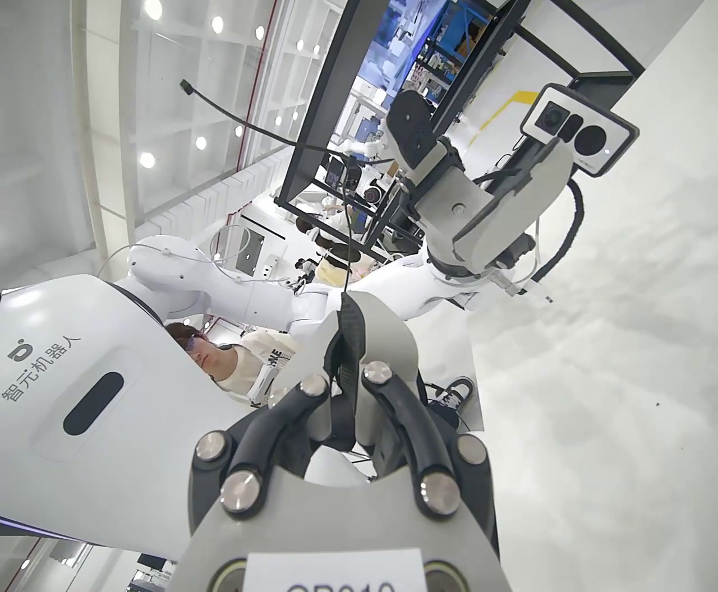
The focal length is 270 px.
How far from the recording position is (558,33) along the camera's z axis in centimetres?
192.6

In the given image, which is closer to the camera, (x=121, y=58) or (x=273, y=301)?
(x=273, y=301)

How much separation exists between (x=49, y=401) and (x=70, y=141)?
377.2 centimetres

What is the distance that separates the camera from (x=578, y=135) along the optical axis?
0.509ft

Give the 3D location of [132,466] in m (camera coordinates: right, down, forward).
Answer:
(-0.231, 0.191, 0.280)

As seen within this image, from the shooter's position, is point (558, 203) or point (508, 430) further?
point (558, 203)

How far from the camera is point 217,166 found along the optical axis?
456.8 centimetres

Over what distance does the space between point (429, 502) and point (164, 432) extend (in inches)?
14.58

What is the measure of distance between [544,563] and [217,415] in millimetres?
380

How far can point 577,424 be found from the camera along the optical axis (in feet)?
0.693

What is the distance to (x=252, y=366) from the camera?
3.537 feet

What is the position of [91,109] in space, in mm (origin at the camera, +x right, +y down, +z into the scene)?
(-2482, -1768, 2436)

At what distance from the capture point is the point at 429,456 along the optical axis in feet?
0.199

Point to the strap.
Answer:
(245,126)

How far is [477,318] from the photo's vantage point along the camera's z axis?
40.7cm

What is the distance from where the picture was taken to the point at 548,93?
0.516ft

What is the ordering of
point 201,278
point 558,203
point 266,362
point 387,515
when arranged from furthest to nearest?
point 266,362 > point 201,278 > point 558,203 > point 387,515

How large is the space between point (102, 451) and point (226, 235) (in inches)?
204.08
